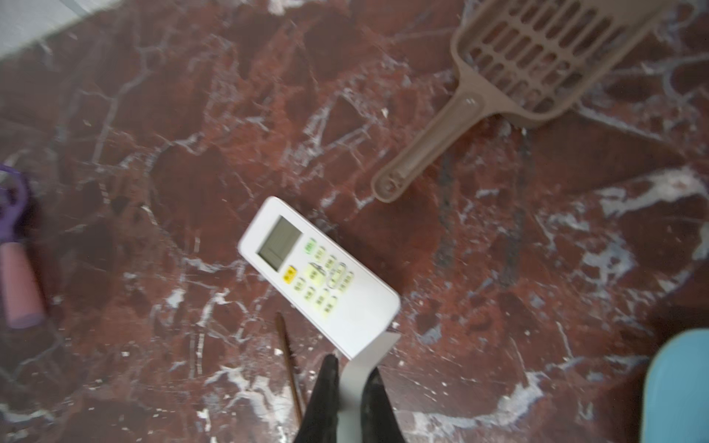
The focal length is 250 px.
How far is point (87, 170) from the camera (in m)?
0.303
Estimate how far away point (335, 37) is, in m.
0.232
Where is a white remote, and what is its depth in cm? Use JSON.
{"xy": [345, 300], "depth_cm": 18.0}
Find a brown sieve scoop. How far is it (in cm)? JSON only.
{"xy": [533, 50], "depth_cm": 18.0}
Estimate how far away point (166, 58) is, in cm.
29.1
